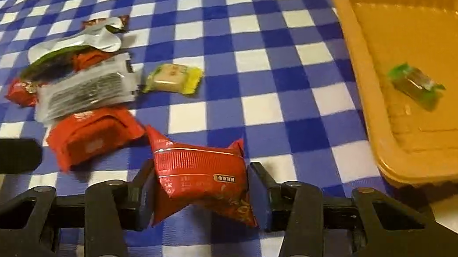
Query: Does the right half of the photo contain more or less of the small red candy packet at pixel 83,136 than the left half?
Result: Less.
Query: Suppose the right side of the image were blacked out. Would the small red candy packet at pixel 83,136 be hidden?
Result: No.
